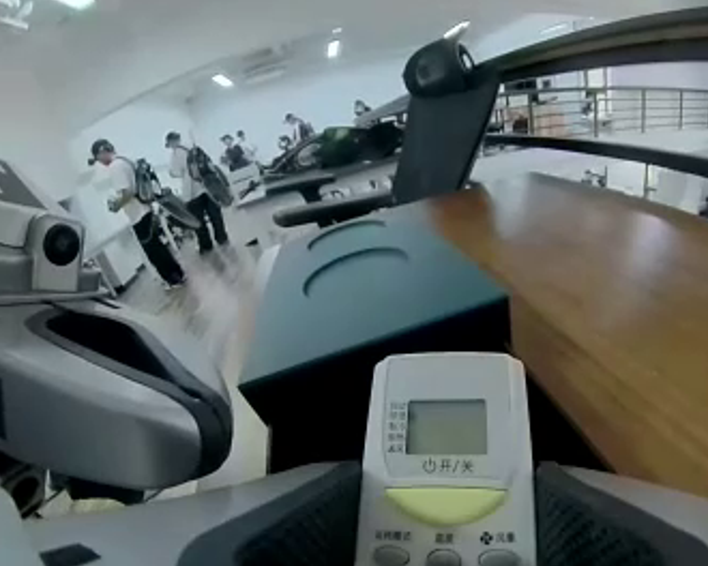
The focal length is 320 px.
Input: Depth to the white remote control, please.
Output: From where the picture was taken, the white remote control is about 6.6 cm away.
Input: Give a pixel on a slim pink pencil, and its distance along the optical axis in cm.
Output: I don't see any slim pink pencil in this image.
